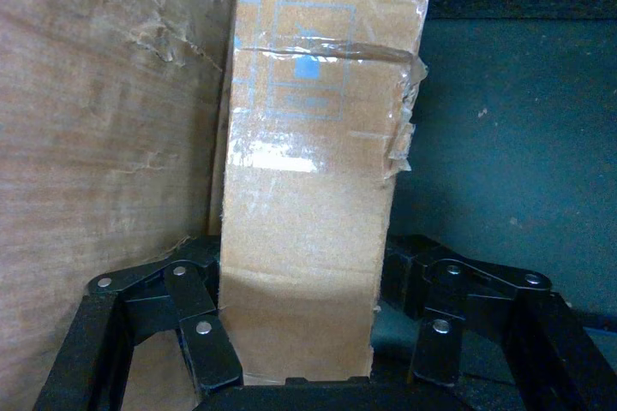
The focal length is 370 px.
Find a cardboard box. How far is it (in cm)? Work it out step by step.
Position in the image: (330, 68)
Opposite edges: (225, 184), (392, 195)
Apparent size = sqrt((392 - 225)^2 + (195 - 184)^2) = 167 px
Actual size ≈ 5.3 cm
Distance from the camera = focal length * actual size / apparent size = 370 * 5.3 / 167 = 11.7 cm
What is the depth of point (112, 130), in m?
0.111
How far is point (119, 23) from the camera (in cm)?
10.5
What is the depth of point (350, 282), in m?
0.122
